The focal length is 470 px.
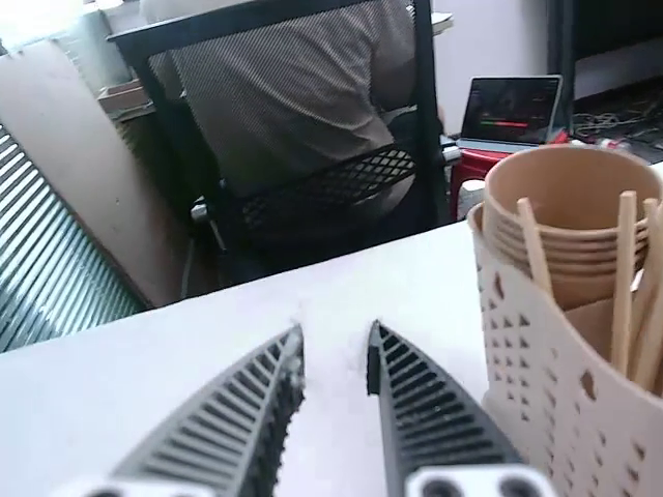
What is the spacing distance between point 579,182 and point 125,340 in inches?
18.39

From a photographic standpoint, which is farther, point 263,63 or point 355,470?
point 263,63

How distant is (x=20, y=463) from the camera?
405 millimetres

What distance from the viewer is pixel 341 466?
1.064 ft

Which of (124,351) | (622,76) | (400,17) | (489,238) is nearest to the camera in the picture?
(489,238)

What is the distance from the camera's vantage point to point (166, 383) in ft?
1.45

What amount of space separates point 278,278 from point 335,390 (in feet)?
0.61

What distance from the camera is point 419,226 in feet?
2.86

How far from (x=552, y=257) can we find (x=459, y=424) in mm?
124

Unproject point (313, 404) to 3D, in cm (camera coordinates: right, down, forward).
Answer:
(-1.6, 12.4, 37.5)

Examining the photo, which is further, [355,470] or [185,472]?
[355,470]

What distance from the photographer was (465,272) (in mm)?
460

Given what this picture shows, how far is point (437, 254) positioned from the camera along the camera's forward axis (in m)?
0.49

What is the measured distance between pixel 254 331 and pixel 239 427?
38.8cm

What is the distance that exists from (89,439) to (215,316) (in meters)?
0.16

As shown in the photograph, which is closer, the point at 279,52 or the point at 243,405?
the point at 243,405

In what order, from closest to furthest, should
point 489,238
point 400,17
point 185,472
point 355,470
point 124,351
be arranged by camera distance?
point 185,472, point 489,238, point 355,470, point 124,351, point 400,17

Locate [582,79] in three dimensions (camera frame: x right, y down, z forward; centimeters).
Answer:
(123.5, -84.6, 232.5)

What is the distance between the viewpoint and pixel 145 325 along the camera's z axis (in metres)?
0.53

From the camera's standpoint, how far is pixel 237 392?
98 mm

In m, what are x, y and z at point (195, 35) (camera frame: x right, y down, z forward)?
(-0.178, -0.277, 0.607)

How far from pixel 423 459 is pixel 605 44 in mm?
2543

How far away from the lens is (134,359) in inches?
18.97
